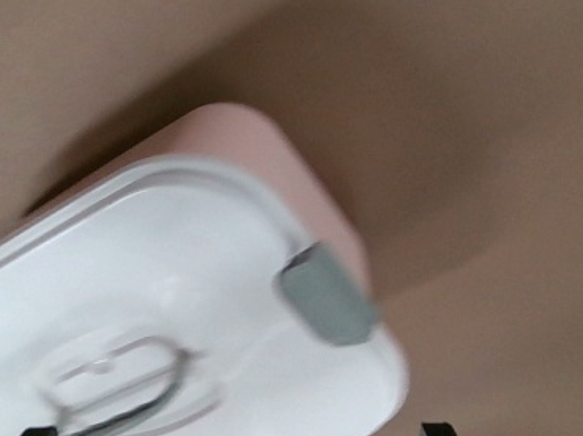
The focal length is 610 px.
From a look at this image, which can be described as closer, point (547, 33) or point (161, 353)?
point (161, 353)

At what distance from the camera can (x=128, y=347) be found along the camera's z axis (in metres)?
0.372

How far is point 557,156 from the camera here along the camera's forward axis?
0.445 m

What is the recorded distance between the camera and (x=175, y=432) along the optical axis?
41.8 cm

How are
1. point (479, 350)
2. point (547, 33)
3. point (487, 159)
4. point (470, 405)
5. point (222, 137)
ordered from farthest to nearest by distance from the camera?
point (470, 405), point (479, 350), point (487, 159), point (547, 33), point (222, 137)

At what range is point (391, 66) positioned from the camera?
0.418 m

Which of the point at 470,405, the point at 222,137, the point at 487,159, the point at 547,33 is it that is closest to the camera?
the point at 222,137

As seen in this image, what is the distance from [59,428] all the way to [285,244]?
0.738ft

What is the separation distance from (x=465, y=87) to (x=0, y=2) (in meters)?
0.326

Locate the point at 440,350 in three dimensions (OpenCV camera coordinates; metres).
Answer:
(0.137, 0.122, 0.566)

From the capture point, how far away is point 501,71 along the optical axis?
0.413m

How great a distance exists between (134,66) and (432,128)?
21.8 centimetres

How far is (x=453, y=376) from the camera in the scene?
0.584 meters

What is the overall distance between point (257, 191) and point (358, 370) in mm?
134

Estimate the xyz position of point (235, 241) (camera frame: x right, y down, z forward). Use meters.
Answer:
(-0.029, 0.012, 0.316)

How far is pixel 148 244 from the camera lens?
325 mm

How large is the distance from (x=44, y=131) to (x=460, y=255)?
346 millimetres

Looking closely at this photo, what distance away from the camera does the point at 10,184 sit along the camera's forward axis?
19.60 inches

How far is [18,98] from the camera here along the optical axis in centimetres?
45.2

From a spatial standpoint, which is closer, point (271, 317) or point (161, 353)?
point (271, 317)

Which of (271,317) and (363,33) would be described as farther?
(363,33)

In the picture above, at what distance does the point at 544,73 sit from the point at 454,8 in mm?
77

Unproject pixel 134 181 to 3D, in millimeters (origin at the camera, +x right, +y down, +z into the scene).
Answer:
(-80, -19, 311)
